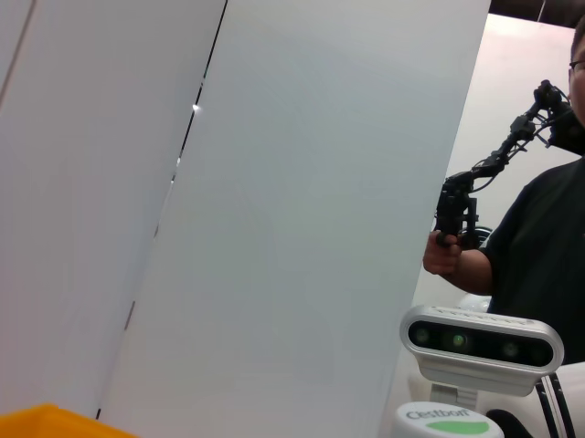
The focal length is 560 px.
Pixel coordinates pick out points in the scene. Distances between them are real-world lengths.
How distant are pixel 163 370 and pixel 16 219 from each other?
381mm

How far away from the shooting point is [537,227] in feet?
3.444

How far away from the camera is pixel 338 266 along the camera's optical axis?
827 millimetres

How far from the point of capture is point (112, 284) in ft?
2.458

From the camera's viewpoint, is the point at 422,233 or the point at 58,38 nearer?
the point at 58,38

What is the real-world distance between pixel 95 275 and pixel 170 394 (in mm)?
232

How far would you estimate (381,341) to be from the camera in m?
0.814

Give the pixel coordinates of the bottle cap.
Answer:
(448,422)

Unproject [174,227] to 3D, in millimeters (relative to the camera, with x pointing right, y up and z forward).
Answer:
(-169, -10, 841)

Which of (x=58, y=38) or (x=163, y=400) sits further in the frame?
(x=163, y=400)

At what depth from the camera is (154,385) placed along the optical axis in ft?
2.682

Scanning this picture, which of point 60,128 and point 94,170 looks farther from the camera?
point 94,170

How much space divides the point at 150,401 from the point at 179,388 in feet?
0.150

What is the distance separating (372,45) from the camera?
2.824 feet

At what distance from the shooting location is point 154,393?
81.6 centimetres

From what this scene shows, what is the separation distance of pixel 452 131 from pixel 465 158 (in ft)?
5.945

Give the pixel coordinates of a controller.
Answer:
(457, 219)

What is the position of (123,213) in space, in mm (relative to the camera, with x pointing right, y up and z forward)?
(-210, 11, 724)

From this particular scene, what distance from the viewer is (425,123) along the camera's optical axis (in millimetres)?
848
